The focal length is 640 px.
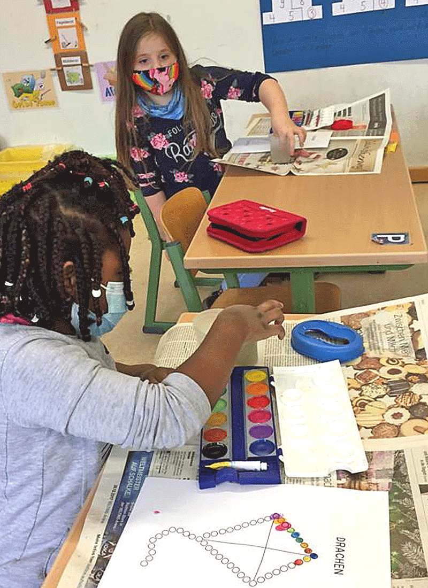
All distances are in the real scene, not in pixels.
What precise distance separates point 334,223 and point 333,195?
17 centimetres

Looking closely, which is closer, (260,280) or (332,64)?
(260,280)

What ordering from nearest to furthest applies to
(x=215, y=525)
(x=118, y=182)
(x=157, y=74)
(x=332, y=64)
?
(x=215, y=525)
(x=118, y=182)
(x=157, y=74)
(x=332, y=64)

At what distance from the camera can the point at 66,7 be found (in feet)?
10.6

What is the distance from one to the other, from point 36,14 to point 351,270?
2.63m

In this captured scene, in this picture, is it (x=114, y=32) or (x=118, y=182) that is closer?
(x=118, y=182)

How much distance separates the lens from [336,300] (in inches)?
66.6

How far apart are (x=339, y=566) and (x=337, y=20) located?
9.63 feet

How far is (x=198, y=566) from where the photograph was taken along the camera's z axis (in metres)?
0.65

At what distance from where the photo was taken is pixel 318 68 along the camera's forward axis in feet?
10.5

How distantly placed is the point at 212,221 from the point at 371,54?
6.91ft

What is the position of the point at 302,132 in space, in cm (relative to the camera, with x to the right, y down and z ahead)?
(26, -48, 191)

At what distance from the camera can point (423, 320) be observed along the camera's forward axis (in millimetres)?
1034

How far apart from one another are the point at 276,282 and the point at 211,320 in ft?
3.25

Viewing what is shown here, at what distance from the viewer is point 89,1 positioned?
3.20 meters

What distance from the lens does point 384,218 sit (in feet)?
4.71

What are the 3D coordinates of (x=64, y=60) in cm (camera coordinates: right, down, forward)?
(-78, -121, 334)

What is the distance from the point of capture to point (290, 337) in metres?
1.04

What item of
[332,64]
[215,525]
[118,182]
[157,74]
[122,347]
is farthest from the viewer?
[332,64]

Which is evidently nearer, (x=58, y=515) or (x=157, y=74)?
(x=58, y=515)

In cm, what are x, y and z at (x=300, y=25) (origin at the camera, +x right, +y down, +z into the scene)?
(41, -129, 309)

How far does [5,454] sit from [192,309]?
103 centimetres

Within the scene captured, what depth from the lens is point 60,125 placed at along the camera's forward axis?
3.52 m
